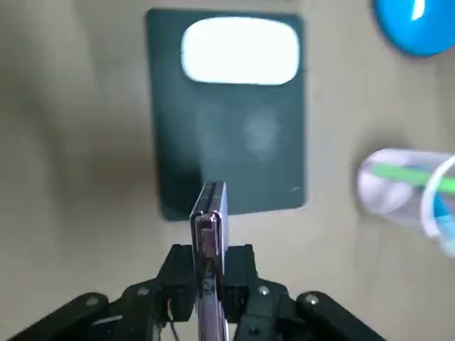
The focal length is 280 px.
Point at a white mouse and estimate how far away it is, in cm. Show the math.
Position in the image: (239, 52)
Edge pixels: (238, 83), (241, 17)
Size in the image = sqrt((241 - 238)^2 + (83 - 17)^2) = 66 px
Real size ≈ 5.9 cm
Depth = focal length * real size / size in the image = 280 * 5.9 / 66 = 25.0 cm
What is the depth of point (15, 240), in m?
0.260
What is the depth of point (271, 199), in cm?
30.8
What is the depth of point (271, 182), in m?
0.305
